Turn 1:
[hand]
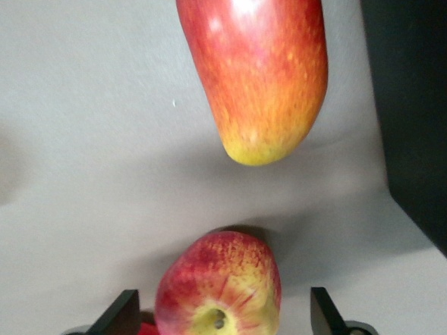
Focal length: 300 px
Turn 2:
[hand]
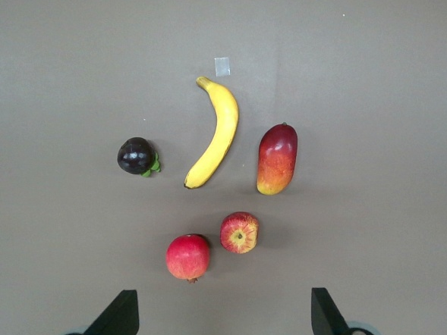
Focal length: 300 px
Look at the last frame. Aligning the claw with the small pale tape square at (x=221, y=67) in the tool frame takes 1.2 inches to the left and 9.1 inches up.
